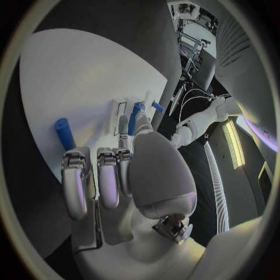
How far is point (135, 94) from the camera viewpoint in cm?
15.7

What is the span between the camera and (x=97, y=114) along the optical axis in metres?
0.101

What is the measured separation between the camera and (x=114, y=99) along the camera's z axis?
0.117 metres

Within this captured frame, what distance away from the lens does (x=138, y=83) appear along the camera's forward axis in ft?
0.482

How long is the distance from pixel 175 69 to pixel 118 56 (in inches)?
15.15

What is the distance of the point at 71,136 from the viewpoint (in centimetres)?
6.8

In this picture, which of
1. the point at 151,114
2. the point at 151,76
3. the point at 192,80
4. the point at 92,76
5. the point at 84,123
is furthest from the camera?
the point at 192,80

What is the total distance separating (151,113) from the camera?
311 mm

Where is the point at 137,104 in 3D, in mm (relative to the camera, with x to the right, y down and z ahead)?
(0, -55, 146)

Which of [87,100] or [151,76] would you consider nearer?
[87,100]

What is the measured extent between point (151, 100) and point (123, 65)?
15.6 cm

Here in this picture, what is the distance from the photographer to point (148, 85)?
18.3cm

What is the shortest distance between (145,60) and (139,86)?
0.153ft

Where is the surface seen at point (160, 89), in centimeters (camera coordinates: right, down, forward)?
(8.6, -15.3, 27.2)

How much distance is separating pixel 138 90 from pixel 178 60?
0.322 metres

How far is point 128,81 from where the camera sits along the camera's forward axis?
0.122m

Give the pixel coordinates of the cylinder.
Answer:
(64, 133)

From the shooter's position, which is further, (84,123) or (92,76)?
(84,123)
